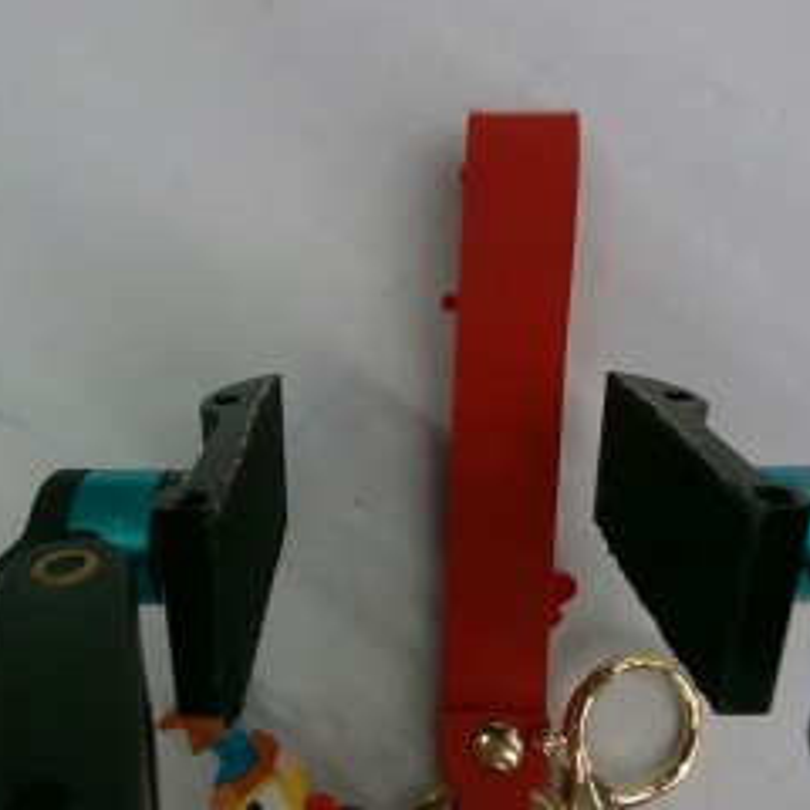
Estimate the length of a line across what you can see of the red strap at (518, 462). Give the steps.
Physical size ≈ 1.6 cm
Edge pixels: (452, 459), (559, 464)
Size in the image = √((559 - 452)² + (464 - 459)²) = 107 px
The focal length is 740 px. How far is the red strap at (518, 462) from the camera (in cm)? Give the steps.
Distance from the camera = focal length · physical size / size in the image = 740 · 1.6 / 107 = 11.1 cm
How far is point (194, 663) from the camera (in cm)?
7.0
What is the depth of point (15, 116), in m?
0.121
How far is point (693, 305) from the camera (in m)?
0.119
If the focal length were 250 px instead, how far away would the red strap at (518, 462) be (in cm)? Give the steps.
Distance from the camera = focal length · physical size / size in the image = 250 · 1.6 / 107 = 3.7 cm
